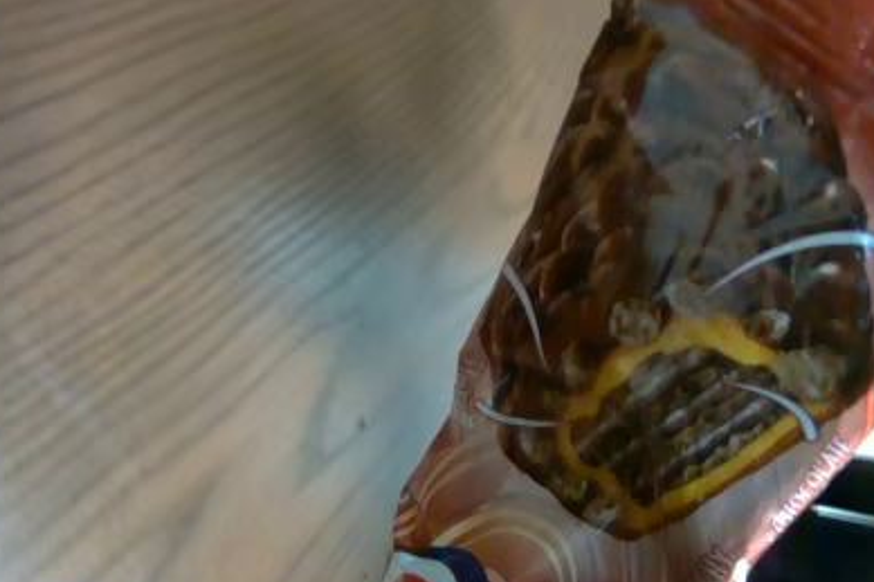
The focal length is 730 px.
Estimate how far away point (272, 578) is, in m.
0.248
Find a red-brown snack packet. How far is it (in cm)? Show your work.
Position in the image: (823, 178)
Endpoints: (522, 230), (806, 505)
Size in pixels = sqrt((806 - 522)**2 + (505 - 230)**2) = 395 px
Actual size ~ 4.1 cm
Depth = focal length * actual size / size in pixels = 730 * 4.1 / 395 = 7.6 cm
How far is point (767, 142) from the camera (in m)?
0.073
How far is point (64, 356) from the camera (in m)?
0.145
